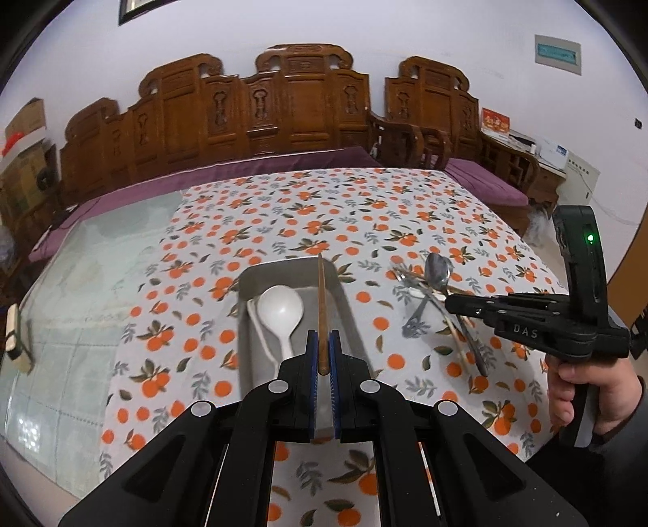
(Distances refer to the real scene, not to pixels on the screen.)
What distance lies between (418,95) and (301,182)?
114.3 cm

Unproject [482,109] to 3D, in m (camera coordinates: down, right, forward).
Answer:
(-1.153, 1.104, 1.171)

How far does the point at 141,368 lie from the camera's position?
0.248 metres

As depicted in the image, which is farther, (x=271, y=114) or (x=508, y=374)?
(x=271, y=114)

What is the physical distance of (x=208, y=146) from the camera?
1.108 m

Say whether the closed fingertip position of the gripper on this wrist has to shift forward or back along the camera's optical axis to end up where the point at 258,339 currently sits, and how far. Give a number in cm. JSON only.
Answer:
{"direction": "forward", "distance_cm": 15.8}

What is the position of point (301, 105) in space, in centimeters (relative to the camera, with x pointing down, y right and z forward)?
(-90.7, -12.0, 109.6)

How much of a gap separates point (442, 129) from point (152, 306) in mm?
1679

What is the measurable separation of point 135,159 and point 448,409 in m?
1.664

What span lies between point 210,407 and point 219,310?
279mm

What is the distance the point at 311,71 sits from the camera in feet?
3.285

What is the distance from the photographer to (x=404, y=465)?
48 millimetres

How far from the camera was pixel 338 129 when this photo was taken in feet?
3.899

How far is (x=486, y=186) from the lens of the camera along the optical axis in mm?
928

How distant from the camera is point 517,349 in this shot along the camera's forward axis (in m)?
0.270

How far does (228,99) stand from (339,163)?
716 mm

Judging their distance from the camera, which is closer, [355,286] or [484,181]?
[355,286]

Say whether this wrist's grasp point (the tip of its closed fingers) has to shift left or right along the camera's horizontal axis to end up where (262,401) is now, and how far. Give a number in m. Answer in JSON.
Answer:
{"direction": "left", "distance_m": 0.020}

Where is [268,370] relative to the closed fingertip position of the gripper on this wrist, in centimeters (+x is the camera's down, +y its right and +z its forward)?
(7.1, -6.2, 13.1)

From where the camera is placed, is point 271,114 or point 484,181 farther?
point 271,114

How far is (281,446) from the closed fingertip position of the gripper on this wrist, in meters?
0.157

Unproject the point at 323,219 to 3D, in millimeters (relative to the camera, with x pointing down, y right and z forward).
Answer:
(-114, 0, 496)

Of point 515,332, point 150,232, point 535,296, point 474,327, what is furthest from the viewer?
point 150,232

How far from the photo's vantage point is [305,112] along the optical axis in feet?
3.673

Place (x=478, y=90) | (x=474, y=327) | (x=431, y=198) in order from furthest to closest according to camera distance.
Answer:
(x=478, y=90), (x=431, y=198), (x=474, y=327)

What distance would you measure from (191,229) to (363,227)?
1.187ft

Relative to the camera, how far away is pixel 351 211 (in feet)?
1.708
